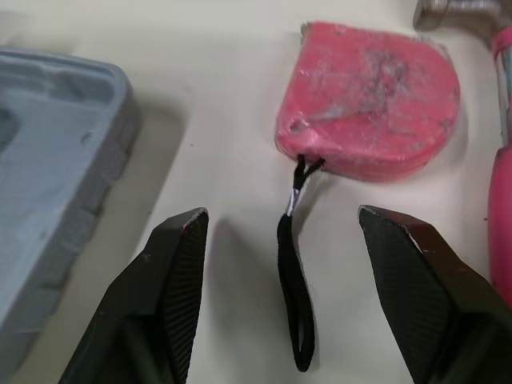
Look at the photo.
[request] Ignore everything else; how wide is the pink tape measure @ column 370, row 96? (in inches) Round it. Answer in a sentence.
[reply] My estimate is 2 inches.
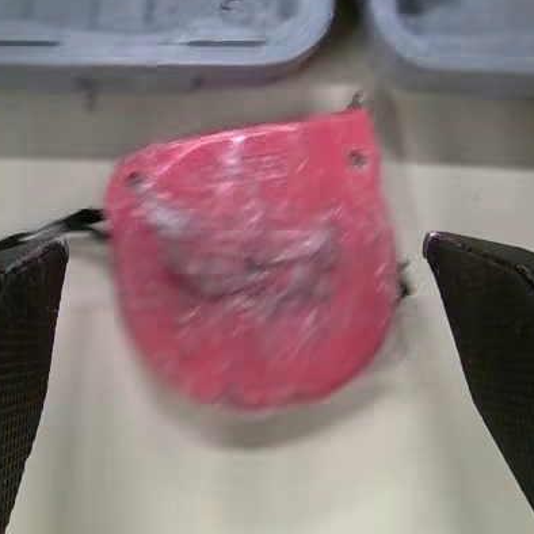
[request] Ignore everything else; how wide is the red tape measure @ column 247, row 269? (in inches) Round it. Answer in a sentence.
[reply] My estimate is 2 inches.
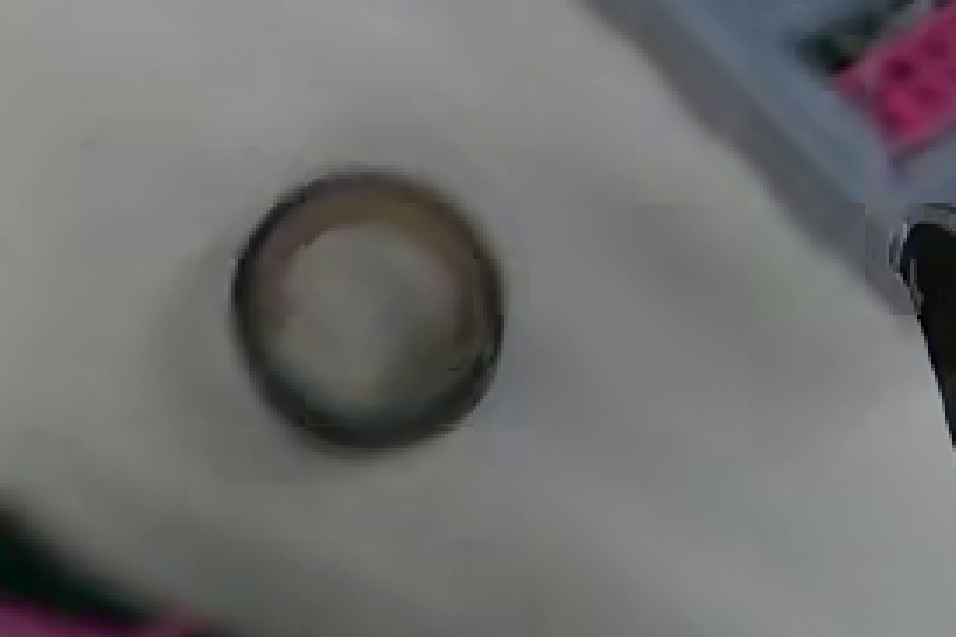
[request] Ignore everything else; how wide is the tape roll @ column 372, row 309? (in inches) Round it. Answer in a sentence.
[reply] My estimate is 2 inches.
